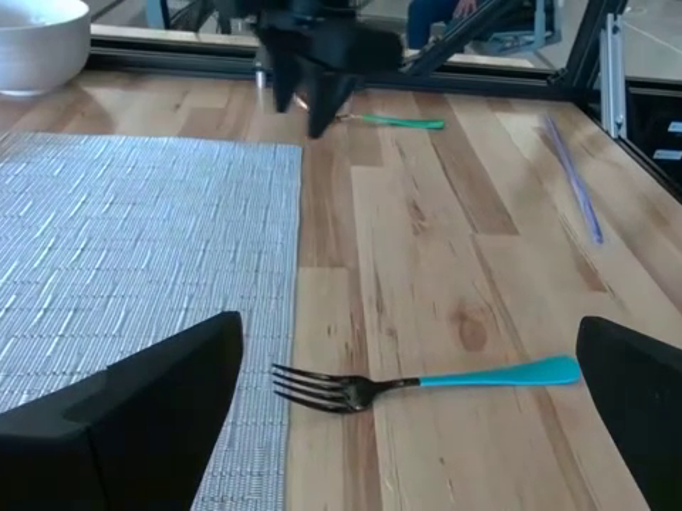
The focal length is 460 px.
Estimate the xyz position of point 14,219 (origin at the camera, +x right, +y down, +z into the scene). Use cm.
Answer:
(-22.8, -2.5, 34.0)

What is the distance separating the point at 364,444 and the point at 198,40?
0.599 metres

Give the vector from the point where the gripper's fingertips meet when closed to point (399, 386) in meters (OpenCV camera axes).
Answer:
(0.013, 0.050, 0.137)

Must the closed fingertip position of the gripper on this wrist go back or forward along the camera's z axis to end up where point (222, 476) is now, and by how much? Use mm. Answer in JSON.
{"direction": "forward", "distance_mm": 99}

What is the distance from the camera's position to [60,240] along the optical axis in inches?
12.80

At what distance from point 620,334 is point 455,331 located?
0.634 feet

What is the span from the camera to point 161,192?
0.378 metres

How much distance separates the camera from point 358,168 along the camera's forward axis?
430mm

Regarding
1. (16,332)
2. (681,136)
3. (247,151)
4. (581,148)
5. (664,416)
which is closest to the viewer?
(664,416)

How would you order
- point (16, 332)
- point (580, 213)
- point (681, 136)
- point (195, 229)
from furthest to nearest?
point (681, 136) > point (580, 213) > point (195, 229) > point (16, 332)

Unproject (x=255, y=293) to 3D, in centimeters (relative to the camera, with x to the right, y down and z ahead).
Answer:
(-5.4, 2.4, 29.7)

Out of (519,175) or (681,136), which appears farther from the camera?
(681,136)

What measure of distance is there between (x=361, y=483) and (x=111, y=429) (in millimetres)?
170

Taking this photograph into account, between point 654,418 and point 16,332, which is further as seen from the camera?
point 16,332

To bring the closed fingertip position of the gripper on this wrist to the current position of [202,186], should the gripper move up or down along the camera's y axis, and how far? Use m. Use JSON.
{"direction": "up", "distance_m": 0.077}

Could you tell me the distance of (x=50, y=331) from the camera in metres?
0.264

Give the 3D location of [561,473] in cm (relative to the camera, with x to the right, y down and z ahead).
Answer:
(10.7, 10.6, 21.3)

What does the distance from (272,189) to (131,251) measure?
12.1cm

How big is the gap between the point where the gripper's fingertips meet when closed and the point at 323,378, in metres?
0.150

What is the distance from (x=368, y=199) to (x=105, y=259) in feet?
0.653

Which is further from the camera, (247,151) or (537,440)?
(247,151)

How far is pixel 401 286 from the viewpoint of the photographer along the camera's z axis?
0.309m

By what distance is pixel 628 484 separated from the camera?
21.0 centimetres

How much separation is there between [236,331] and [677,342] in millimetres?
304

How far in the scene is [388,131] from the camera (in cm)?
49.9

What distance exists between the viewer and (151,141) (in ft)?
1.452

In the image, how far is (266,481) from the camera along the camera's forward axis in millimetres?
206
